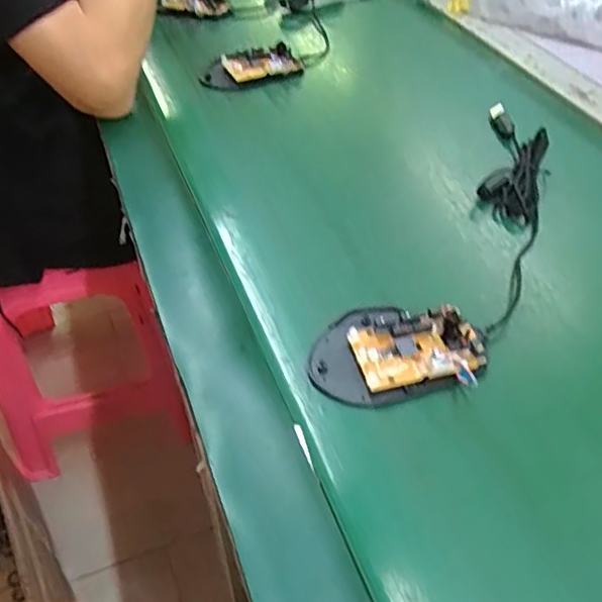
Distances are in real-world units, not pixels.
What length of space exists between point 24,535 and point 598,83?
0.884 metres

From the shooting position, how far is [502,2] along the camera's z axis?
2.313 ft

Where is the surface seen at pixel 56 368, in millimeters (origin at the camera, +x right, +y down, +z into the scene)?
(-561, 154, 1384)

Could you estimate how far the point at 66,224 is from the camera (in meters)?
0.845

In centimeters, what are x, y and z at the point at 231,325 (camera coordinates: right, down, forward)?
(-4.6, 1.6, 39.8)

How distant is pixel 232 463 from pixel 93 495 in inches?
34.86

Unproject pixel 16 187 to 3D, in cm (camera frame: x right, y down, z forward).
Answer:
(-37.5, -15.0, 79.7)

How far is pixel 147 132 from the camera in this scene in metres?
0.561

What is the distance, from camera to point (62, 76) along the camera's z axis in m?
0.521

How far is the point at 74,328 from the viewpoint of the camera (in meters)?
1.416

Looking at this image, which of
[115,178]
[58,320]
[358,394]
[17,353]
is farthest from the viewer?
[58,320]

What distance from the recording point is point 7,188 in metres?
0.797

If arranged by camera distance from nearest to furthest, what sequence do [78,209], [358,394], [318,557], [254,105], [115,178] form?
[318,557], [358,394], [115,178], [254,105], [78,209]

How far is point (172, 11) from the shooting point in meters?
0.731

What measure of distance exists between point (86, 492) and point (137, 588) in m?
0.212

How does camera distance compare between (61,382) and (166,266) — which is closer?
(166,266)

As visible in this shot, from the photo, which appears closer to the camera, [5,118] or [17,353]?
[5,118]

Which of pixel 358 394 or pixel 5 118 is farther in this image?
pixel 5 118

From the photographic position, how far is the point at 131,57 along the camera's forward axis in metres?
0.545

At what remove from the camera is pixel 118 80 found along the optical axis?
547mm

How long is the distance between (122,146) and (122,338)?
3.249 ft

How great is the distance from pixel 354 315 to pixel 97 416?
2.571 feet

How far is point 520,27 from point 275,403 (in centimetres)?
58.6
